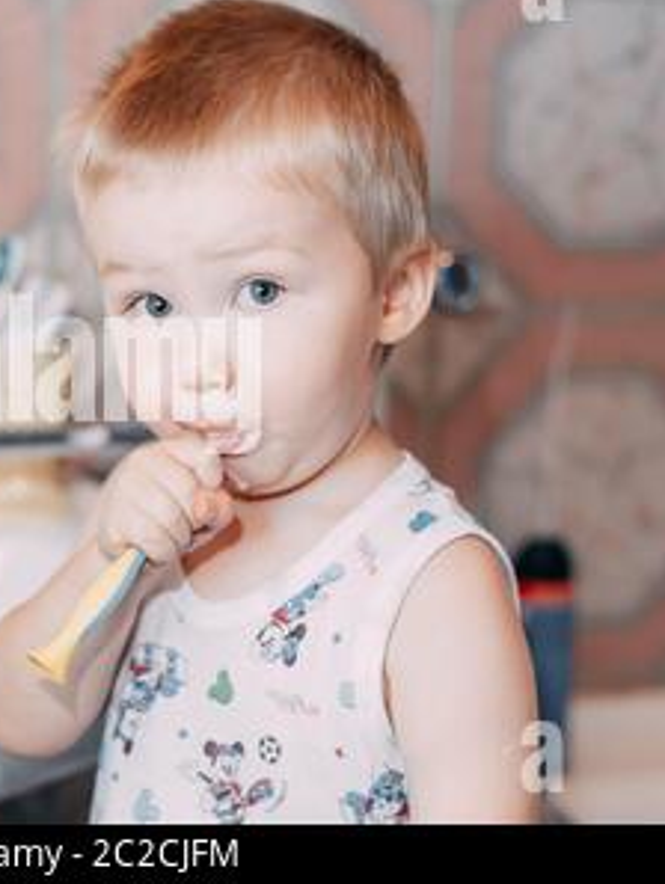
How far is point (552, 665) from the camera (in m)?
1.11
